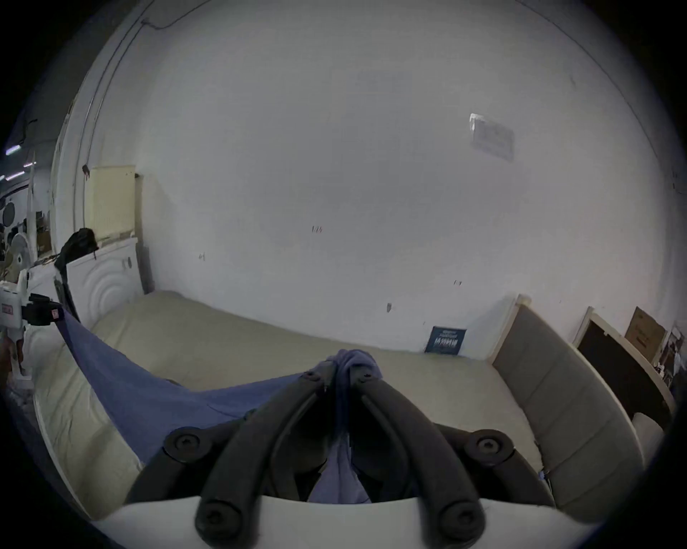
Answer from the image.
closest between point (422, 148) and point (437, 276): point (422, 148)
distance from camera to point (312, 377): 8.7 cm
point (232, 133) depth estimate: 65.3 cm
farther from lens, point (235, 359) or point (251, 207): point (251, 207)
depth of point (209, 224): 78.5 cm
